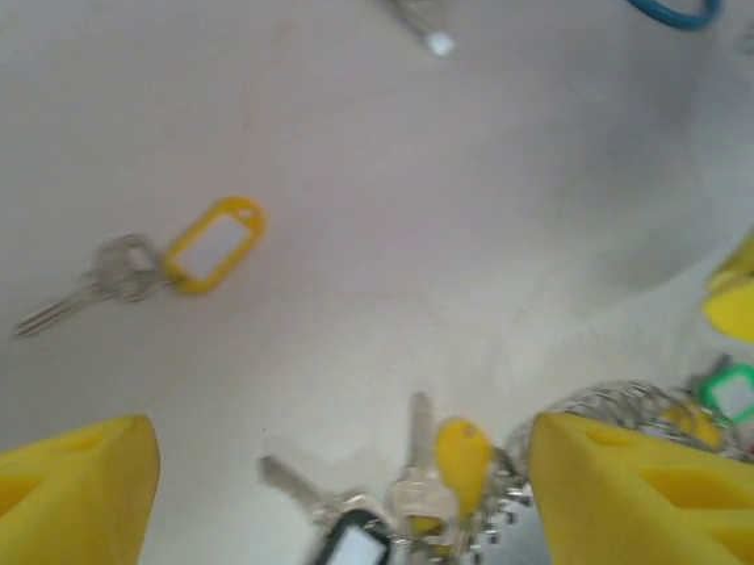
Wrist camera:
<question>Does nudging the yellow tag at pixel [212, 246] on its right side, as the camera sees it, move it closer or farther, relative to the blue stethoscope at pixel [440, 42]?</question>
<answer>Farther</answer>
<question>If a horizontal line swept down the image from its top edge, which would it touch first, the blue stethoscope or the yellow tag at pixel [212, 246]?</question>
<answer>The blue stethoscope</answer>
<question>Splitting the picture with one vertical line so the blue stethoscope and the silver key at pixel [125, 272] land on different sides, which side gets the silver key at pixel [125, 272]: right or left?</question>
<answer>Left</answer>
